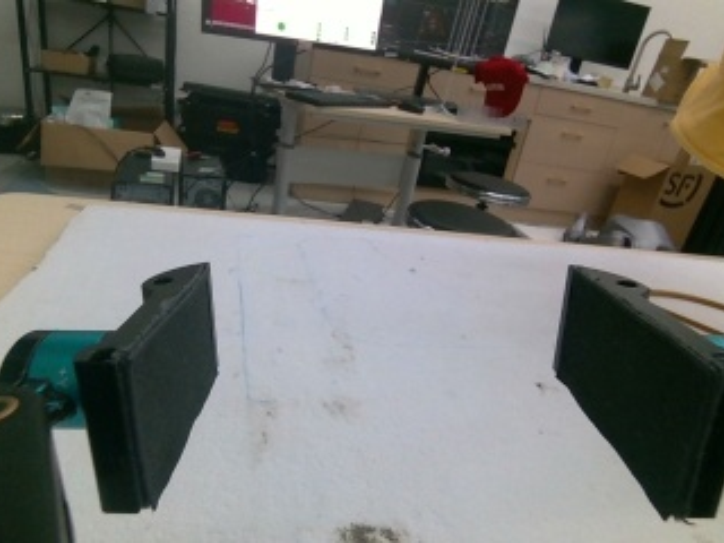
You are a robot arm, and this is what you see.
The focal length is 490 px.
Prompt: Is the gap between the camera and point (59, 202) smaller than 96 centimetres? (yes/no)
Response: yes

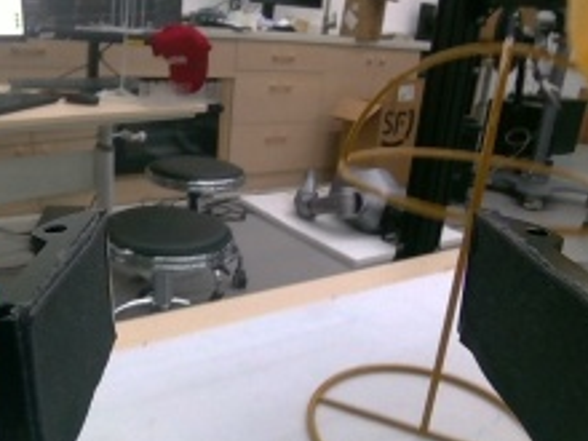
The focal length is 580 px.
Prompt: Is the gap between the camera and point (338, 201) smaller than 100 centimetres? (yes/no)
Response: no

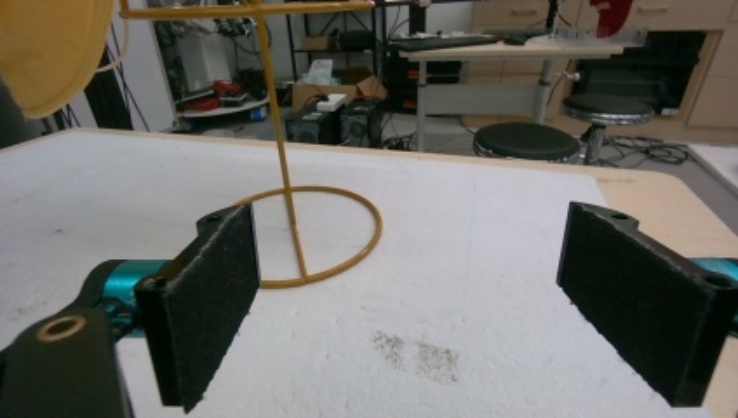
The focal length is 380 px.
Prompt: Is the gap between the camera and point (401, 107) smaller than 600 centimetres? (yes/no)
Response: yes

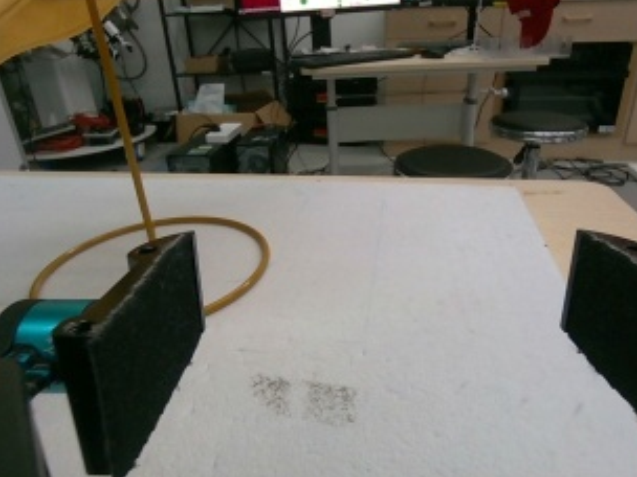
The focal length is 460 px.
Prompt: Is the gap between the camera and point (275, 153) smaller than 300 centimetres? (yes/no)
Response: yes

